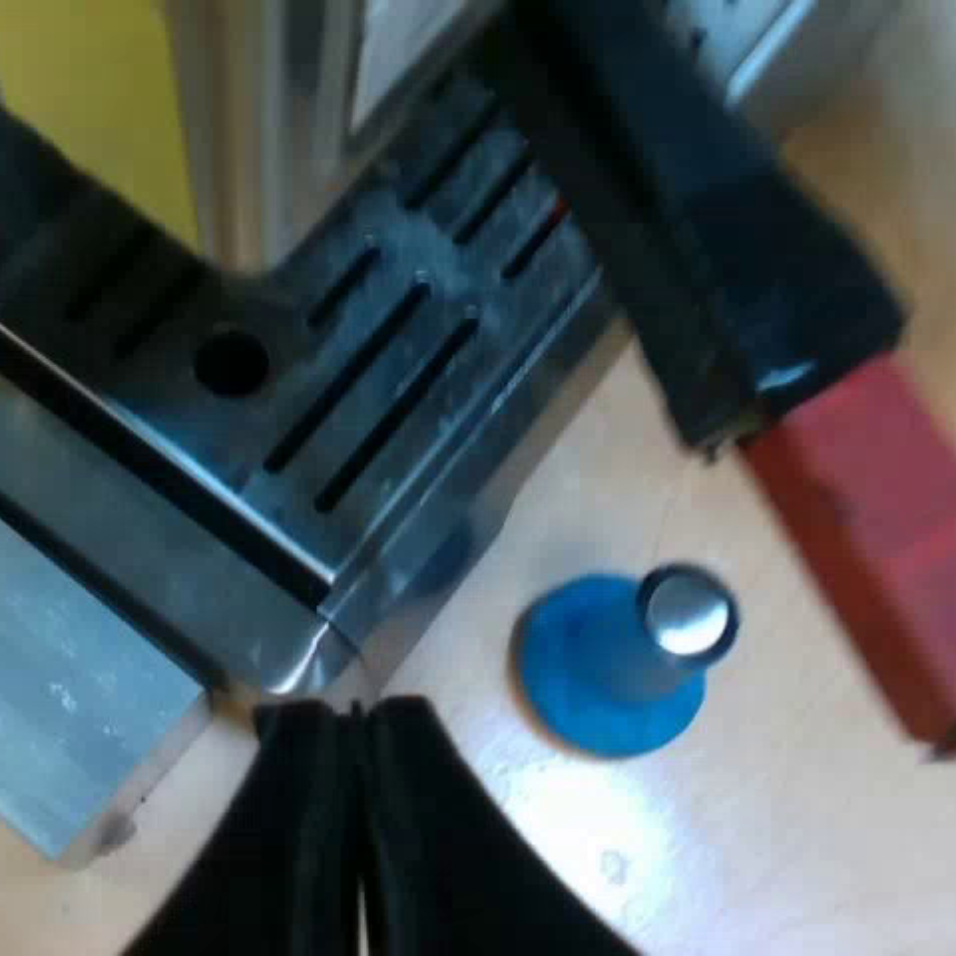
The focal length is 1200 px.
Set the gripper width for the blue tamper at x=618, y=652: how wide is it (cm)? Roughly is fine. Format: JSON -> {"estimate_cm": 5}
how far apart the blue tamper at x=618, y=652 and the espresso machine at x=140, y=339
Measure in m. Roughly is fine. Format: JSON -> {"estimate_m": 0.14}
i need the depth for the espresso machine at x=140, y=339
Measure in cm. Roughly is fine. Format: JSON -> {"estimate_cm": 30}
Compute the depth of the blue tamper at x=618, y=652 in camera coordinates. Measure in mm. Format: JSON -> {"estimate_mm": 293}
